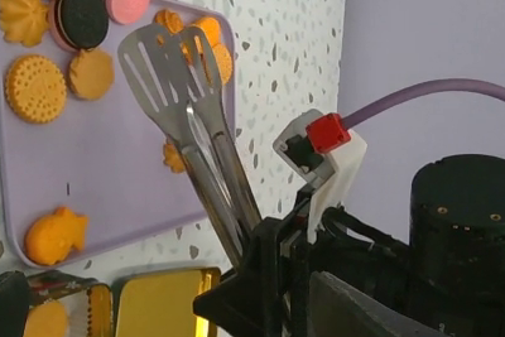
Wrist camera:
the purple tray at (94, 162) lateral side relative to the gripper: left
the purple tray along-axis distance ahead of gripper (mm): 219
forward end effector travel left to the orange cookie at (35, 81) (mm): 214
